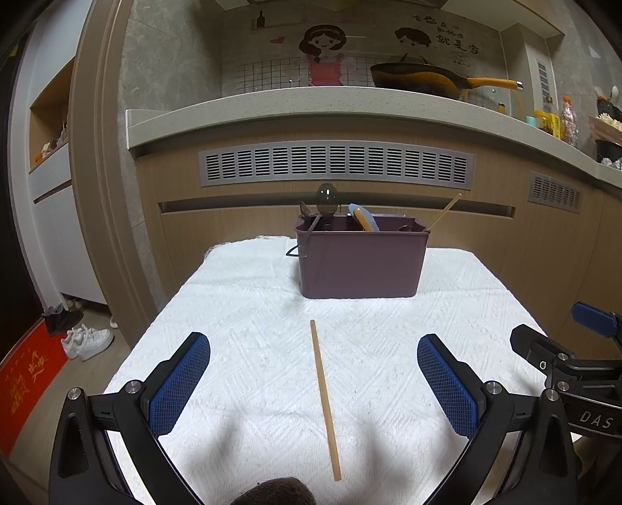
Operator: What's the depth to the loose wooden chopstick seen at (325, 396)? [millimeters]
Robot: 207
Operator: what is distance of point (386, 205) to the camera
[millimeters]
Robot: 496
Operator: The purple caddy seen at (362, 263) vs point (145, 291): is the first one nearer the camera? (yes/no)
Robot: yes
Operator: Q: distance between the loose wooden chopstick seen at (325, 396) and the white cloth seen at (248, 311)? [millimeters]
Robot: 171
